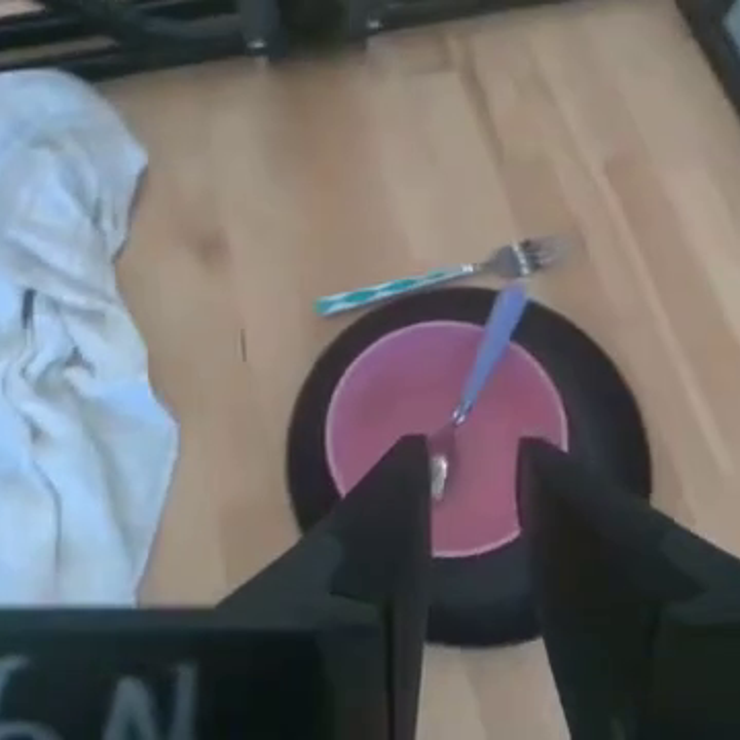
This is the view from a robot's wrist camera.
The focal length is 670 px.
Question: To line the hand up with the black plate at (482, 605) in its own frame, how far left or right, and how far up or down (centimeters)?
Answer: Right: 3.4 centimeters / down: 23.6 centimeters.

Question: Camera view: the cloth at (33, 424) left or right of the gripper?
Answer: Left.

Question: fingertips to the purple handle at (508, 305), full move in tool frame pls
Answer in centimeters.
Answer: Right: 5.1 centimeters / down: 5.7 centimeters / forward: 32.3 centimeters.

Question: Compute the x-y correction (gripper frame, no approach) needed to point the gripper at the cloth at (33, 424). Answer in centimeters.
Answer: Left: 27.5 centimeters / down: 14.2 centimeters.

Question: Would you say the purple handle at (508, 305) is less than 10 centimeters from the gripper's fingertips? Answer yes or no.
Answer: No.

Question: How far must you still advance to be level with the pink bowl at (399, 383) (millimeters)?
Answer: Approx. 337 millimeters.

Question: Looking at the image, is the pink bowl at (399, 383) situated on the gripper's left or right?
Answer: Left.

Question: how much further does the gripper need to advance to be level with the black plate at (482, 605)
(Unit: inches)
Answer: Approx. 9.9 inches.

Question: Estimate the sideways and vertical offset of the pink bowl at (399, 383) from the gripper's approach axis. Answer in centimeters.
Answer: Left: 2.0 centimeters / down: 11.7 centimeters.

